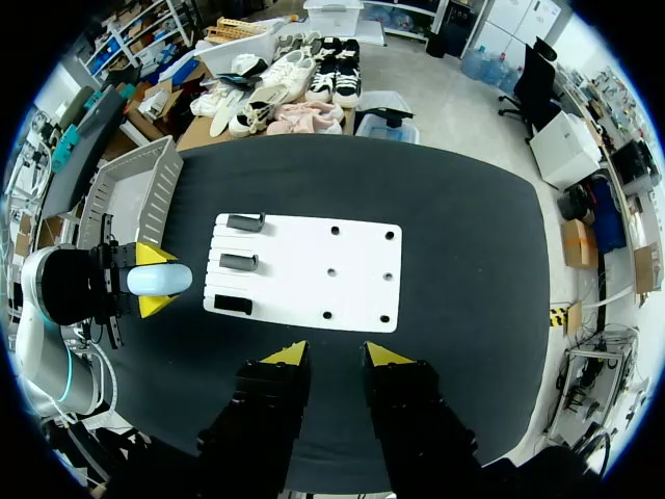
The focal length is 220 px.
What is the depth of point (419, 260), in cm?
32.0
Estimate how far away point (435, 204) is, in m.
0.337
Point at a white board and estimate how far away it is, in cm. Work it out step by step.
Position in the image: (313, 272)
Edges: (299, 325), (307, 218)
Size in pixels = √((307 - 299)² + (325 - 218)²) = 107 px
Actual size ≈ 15.8 cm
Distance = focal length · actual size / size in pixels = 220 · 15.8 / 107 = 32.5 cm
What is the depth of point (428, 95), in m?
1.354
